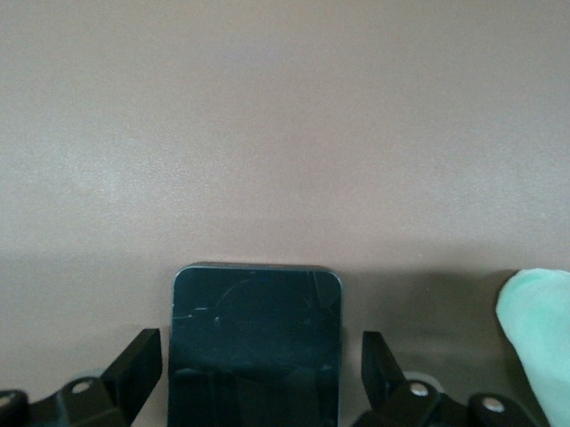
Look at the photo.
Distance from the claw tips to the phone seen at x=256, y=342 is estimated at 1.7 centimeters.
